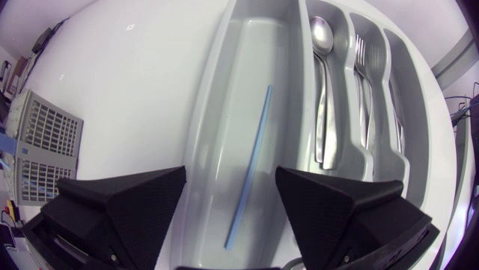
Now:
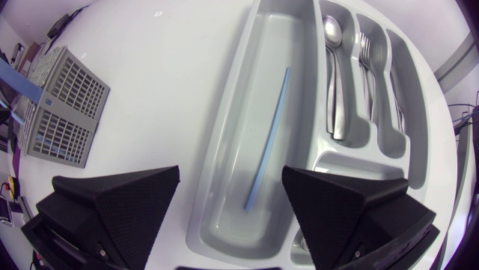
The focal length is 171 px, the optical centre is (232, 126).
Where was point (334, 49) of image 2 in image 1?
[325, 57]
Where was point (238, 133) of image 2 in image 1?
[213, 171]
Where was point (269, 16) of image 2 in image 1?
[247, 21]
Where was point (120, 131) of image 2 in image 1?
[98, 165]
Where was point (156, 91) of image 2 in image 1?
[127, 121]
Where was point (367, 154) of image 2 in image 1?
hidden
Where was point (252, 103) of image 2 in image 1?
[228, 134]
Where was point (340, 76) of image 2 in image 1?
[331, 91]
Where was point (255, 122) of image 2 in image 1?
[232, 157]
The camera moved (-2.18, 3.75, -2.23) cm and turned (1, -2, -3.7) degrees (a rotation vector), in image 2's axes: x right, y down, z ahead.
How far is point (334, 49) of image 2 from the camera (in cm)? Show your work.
Match in image 1: (325, 57)
Lens distortion: too large to triangulate
Depth ≈ 20.5 cm
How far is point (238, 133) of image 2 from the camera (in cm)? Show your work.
Match in image 1: (213, 171)
Lens distortion: small
With the camera's turn undone = (213, 171) rotated by (-1, 2, 3.7) degrees = (216, 173)
Shift in y = 173 - 133 = 40 px
Pixels from centre = 173 - 126 = 47 px
Depth = (focal length * move down - pixels from centre * move ahead) / shift = (171 * 3.75 - 47 * (-2.23)) / 40 = (641.25 - (-104.81)) / 40 = 746.06 / 40 = 18.7 cm
